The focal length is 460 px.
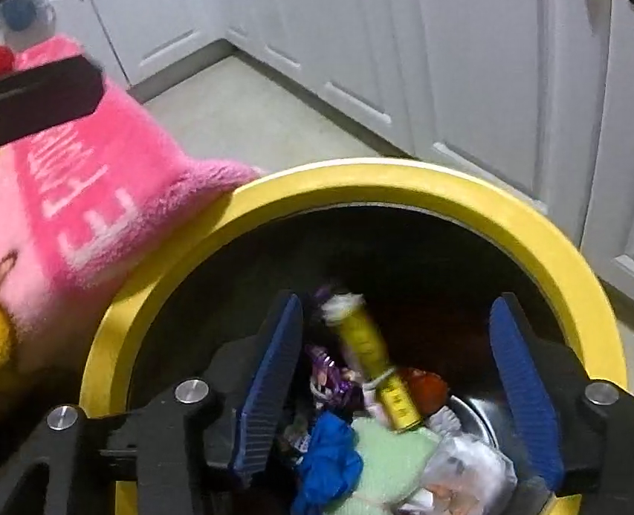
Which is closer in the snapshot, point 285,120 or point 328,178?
point 328,178

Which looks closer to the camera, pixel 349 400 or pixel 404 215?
pixel 404 215

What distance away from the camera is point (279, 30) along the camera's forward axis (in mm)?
1135

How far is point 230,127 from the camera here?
138.8 centimetres

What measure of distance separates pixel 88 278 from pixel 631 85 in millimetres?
505

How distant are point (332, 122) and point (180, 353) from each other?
1058 millimetres

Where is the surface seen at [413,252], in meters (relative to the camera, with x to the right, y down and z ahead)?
(0.062, -0.003, 0.288)

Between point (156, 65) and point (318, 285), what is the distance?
164.9 cm

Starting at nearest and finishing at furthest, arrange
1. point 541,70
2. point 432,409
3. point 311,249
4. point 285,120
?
point 311,249, point 432,409, point 541,70, point 285,120

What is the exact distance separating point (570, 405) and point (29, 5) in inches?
71.34

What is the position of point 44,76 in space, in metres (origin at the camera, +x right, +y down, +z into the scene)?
(-0.080, -0.046, 0.105)

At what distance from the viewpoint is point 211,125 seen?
1437 mm

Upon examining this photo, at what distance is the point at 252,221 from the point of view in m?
0.289

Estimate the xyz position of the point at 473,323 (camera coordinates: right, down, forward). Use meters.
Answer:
(0.103, 0.047, 0.293)

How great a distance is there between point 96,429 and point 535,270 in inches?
8.01

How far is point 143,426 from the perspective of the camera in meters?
0.074

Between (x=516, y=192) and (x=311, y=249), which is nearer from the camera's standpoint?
(x=311, y=249)

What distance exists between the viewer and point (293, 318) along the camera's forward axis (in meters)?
0.114

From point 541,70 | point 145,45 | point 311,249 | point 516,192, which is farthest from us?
point 145,45

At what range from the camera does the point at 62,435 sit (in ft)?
0.235

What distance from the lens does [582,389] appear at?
0.248 ft

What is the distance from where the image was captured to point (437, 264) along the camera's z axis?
0.282 m

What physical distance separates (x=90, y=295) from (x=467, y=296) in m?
0.231
